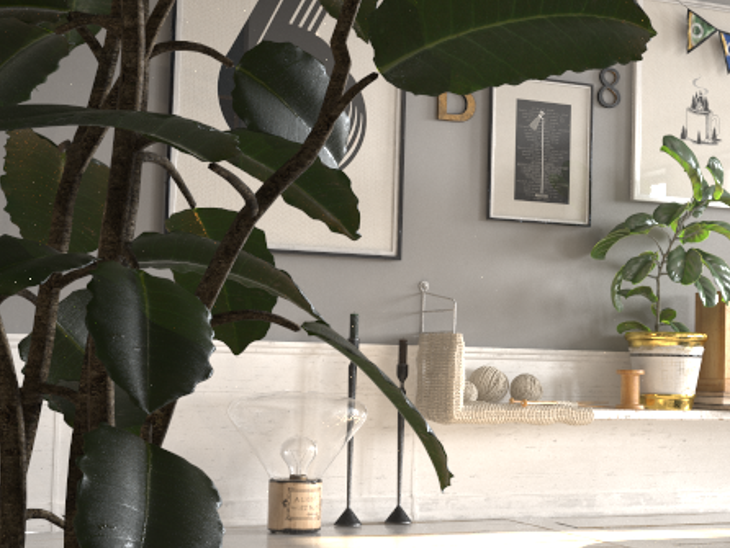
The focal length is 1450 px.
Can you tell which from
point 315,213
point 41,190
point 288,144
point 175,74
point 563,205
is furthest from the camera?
point 563,205

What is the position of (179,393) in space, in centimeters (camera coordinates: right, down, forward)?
(-11, 7, 87)

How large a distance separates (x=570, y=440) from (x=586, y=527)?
1.65 feet

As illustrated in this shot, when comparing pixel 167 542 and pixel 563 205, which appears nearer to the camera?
pixel 167 542

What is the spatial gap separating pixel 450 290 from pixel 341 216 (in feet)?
13.2

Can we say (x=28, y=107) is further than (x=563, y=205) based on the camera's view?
No

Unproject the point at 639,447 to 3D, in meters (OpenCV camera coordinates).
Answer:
(1.02, 0.64, 5.30)

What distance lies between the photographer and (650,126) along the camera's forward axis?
5358 mm

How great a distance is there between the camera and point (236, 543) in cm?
424

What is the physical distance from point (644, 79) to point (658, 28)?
21 centimetres

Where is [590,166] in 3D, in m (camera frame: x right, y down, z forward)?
(0.82, -0.40, 5.25)

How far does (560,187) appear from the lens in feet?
17.1

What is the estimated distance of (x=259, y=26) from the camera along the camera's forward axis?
4.85 m

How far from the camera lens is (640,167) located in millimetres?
5332

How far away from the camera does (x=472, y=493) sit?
16.6 feet

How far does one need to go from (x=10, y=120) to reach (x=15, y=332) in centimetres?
391

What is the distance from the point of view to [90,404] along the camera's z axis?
972mm

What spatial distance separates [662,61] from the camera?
5388 mm

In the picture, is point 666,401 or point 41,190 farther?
point 666,401

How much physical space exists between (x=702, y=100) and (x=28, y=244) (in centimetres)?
481

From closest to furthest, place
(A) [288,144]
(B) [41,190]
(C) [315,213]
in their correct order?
(A) [288,144], (C) [315,213], (B) [41,190]

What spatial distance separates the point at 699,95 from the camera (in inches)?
214

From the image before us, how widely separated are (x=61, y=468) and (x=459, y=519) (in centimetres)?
134
